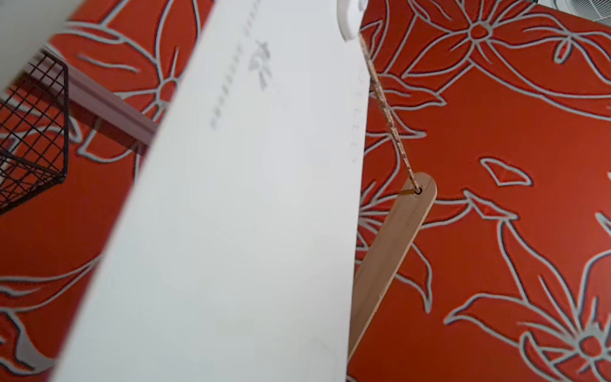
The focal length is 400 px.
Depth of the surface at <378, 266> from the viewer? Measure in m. About 0.314 m from the camera.
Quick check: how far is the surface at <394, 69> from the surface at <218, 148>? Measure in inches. The distance is about 27.8 in.
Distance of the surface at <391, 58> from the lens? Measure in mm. Approximately 733 mm.
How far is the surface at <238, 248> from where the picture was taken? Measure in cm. That's 7.9 cm.
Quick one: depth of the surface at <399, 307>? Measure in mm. Close to 607 mm.
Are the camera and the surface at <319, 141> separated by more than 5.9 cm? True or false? true
